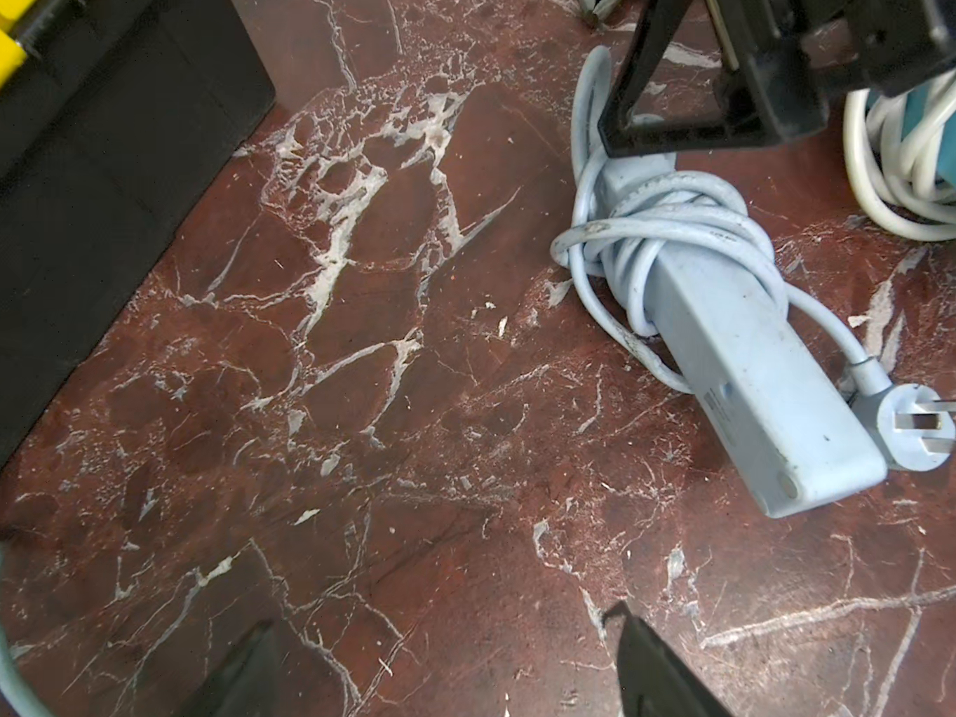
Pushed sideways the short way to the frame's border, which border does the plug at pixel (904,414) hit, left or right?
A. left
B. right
B.

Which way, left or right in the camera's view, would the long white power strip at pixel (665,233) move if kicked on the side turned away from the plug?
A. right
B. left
A.

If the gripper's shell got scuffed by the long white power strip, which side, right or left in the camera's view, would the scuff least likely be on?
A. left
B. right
A.

